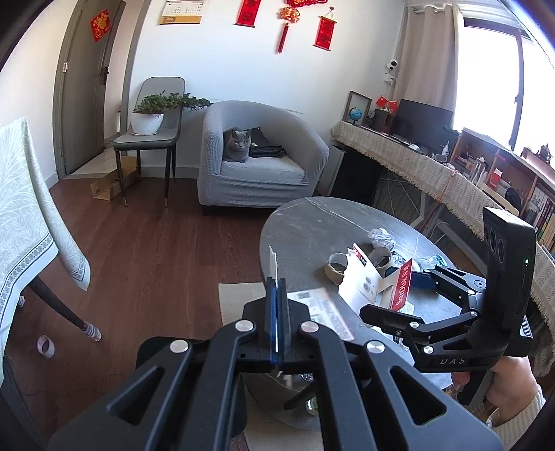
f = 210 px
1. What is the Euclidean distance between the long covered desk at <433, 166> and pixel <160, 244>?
Just about 146.3 cm.
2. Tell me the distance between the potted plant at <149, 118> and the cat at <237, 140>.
It comes to 59.7 cm.
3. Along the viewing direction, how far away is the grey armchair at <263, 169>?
It's 109.7 cm away.
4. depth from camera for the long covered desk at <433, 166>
84.7 cm.
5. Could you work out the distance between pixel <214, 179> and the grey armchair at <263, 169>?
About 26.3 cm.
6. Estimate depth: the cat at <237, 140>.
The camera is 97.5 cm from the cat at <237, 140>.
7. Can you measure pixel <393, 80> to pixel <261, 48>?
Approximately 124.2 cm.
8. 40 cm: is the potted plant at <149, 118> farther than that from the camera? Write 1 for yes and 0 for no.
1
